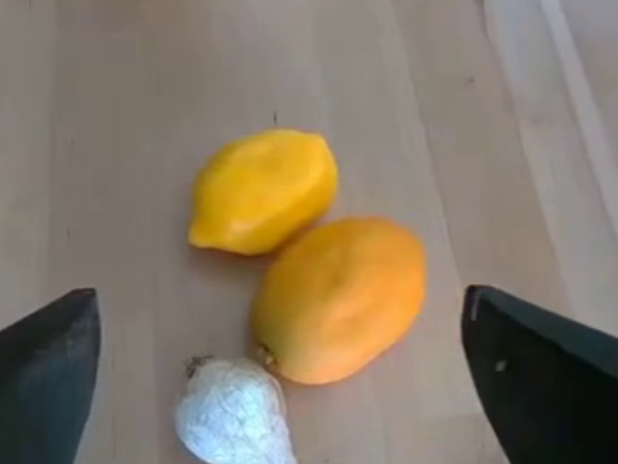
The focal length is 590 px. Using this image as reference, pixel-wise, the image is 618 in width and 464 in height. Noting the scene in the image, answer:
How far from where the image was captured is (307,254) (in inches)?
8.93

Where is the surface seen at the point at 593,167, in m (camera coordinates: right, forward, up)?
(0.139, 0.315, 0.032)

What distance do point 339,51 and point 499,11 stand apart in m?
0.10

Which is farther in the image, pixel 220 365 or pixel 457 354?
pixel 457 354

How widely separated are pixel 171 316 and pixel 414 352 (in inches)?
4.21

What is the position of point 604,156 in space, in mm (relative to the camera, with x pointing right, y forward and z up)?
(145, 318, 38)

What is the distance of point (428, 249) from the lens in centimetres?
28.5

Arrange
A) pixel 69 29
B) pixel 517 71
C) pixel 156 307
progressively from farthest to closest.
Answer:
pixel 517 71 > pixel 69 29 > pixel 156 307

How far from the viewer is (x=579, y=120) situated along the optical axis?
0.32 metres

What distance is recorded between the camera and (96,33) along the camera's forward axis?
0.982ft

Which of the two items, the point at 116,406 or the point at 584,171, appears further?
the point at 584,171

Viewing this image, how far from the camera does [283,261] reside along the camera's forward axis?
0.23 metres

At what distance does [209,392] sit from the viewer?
0.692 feet

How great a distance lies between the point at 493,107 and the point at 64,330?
0.28m

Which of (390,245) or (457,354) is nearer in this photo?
(390,245)

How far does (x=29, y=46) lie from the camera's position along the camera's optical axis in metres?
0.29

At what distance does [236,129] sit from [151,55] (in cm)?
6.3

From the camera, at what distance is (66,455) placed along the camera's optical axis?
8.7 centimetres

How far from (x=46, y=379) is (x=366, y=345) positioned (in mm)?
156

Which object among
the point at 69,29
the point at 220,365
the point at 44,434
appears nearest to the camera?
the point at 44,434

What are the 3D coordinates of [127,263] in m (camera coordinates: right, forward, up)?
(-0.082, 0.259, -0.014)

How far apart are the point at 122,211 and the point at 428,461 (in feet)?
0.56

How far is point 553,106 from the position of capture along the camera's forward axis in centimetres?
32.5
